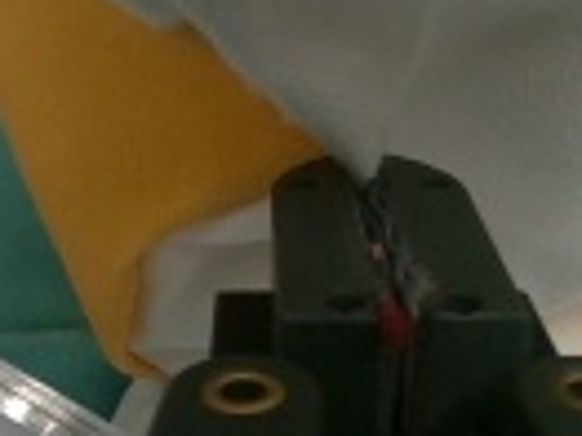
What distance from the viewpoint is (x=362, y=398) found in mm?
81

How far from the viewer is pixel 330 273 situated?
0.087 m

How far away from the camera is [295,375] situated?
0.075 m

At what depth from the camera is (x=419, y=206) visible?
0.099 metres

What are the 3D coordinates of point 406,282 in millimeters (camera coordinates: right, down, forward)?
(10, 6, 88)

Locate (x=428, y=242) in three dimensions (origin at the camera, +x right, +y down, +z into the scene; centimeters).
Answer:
(1.3, 0.2, 9.1)

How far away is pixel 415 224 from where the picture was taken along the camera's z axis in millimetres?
94

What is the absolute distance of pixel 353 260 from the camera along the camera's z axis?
90 millimetres

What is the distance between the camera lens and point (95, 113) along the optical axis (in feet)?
0.461

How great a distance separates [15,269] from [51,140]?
0.143 feet

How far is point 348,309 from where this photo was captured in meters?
0.084

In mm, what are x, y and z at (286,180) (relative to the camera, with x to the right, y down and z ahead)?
(-1, -4, 108)

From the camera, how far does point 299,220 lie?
97 millimetres
